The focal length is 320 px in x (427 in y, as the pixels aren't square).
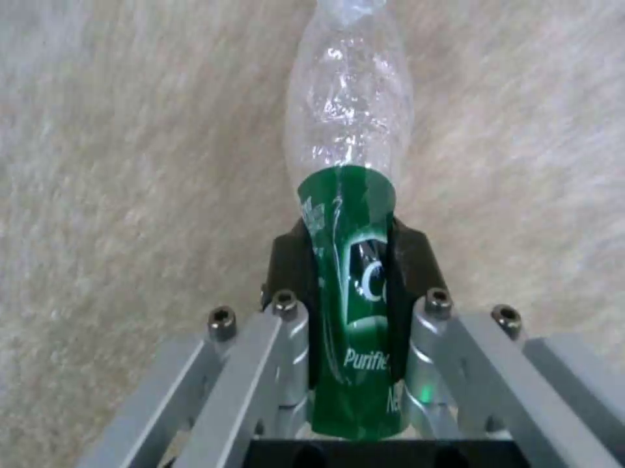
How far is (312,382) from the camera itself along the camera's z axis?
0.318 feet

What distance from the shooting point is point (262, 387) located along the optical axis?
6.6 centimetres

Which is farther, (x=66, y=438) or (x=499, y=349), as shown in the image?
(x=66, y=438)

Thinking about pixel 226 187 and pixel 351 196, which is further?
pixel 226 187

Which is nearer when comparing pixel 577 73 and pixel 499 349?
pixel 499 349

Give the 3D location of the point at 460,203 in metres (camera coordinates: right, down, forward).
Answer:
(0.088, -0.014, 0.187)

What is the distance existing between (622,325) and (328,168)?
0.672 feet

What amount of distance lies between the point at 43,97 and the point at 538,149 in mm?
287

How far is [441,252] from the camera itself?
18.0cm

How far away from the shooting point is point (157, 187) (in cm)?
16.5

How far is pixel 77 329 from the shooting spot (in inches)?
5.81

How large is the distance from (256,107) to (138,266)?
8.9cm

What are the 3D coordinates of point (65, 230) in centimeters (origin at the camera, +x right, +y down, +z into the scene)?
(-12.2, -0.2, 15.4)

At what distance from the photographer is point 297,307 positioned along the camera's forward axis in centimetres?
8.9

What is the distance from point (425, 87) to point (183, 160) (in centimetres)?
14.8

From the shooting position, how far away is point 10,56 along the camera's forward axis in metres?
0.16

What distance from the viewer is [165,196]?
0.17 meters

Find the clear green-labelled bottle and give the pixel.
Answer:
[348,195]
